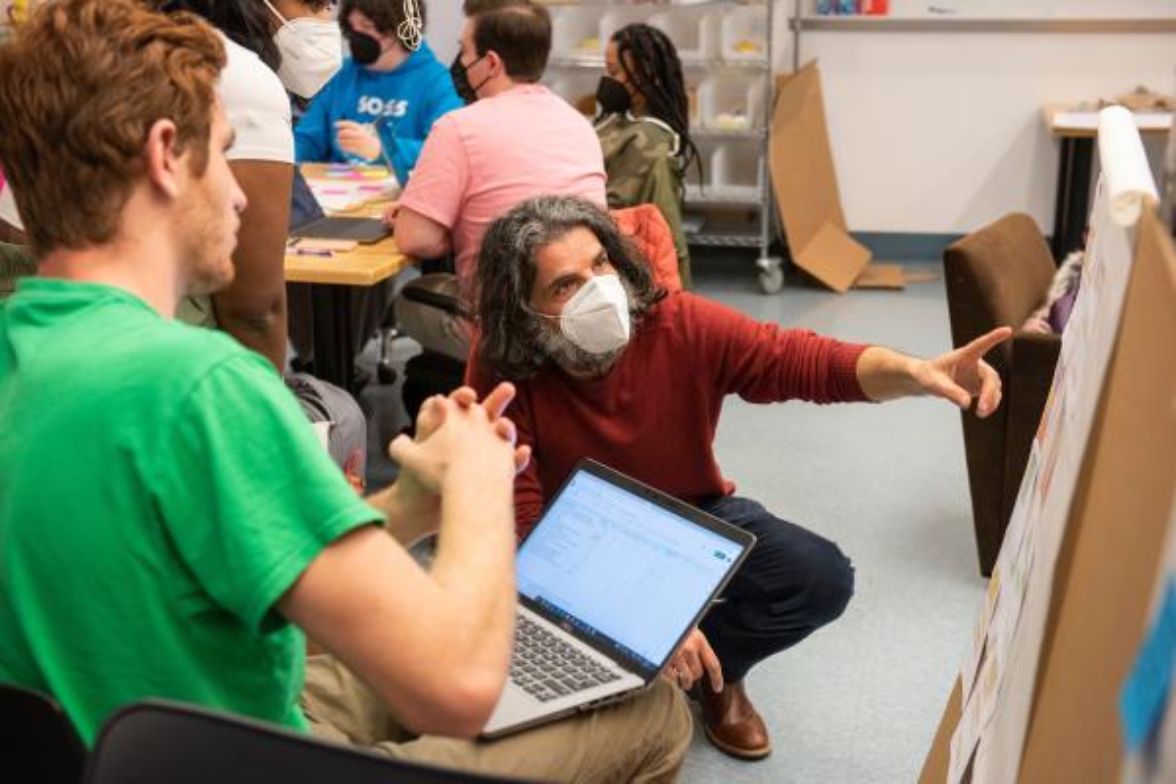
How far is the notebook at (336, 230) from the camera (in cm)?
323.0
